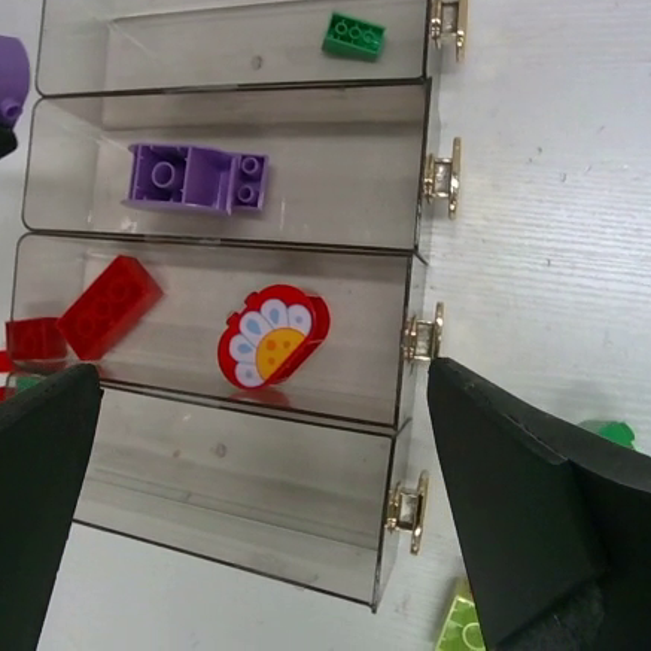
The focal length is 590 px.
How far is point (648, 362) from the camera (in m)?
0.285
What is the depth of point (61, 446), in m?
0.123
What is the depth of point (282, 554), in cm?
34.0
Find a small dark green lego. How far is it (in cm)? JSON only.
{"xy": [355, 39], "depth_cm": 33.1}
